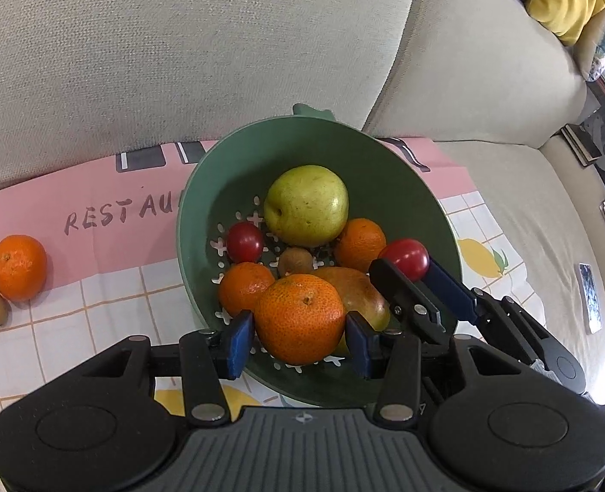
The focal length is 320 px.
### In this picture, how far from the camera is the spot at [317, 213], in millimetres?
224 millimeters

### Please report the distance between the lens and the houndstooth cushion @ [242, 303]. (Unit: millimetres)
not in this picture

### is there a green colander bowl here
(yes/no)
yes

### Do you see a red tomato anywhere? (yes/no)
yes

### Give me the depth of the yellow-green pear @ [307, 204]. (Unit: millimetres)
221 millimeters

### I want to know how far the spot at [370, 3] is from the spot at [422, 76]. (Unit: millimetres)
138 millimeters

